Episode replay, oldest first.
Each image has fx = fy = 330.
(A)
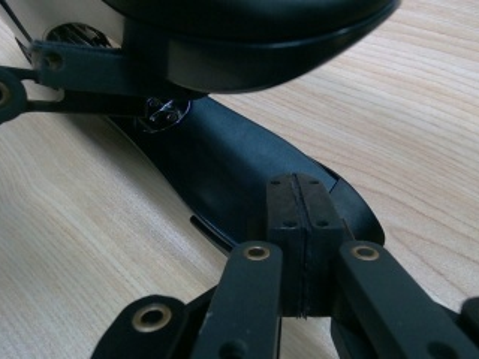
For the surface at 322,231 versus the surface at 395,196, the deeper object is the surface at 395,196.
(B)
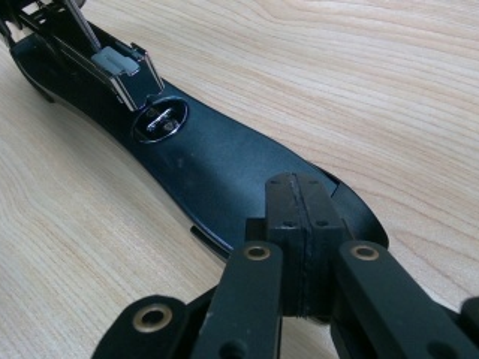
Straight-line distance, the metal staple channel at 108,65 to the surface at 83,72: 41 mm.
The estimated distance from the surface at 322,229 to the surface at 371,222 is 34 mm.
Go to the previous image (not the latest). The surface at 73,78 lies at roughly 63 mm from the camera.
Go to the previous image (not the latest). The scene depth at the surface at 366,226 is 103 mm.
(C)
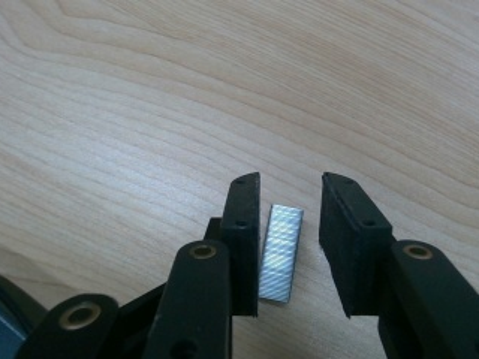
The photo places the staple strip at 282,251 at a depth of 119 mm.
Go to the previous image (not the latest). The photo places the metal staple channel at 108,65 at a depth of 132 mm.
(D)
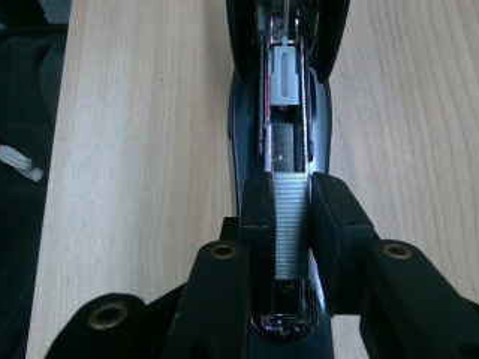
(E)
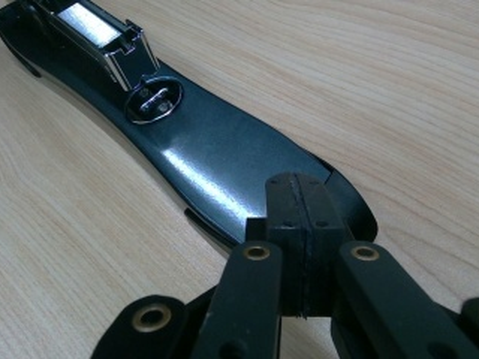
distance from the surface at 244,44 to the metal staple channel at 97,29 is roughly 80 mm
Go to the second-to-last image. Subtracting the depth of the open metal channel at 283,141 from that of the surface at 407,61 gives 47 mm.
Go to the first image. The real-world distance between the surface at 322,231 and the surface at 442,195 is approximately 89 mm.
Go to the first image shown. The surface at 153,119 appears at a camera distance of 148 mm.
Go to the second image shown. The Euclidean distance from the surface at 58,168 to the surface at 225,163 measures 95 mm.
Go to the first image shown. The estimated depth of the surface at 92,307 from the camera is 127 mm.
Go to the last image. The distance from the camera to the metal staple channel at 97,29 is 134 mm.
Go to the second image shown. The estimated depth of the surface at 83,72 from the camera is 164 mm.
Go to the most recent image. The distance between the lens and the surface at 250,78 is 171 mm.
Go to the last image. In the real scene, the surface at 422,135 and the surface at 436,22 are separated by 80 mm, point to point.
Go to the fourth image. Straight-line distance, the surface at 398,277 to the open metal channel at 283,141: 84 mm.
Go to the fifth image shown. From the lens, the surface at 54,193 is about 153 mm away.
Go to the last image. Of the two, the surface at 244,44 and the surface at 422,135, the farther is the surface at 244,44.
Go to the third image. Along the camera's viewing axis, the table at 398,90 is 153 mm out.
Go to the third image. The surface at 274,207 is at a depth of 125 mm.
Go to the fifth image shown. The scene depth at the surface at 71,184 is 154 mm.
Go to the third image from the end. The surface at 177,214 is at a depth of 135 mm.
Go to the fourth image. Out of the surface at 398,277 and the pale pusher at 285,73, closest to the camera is the surface at 398,277.
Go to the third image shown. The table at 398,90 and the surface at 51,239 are 167 mm apart.
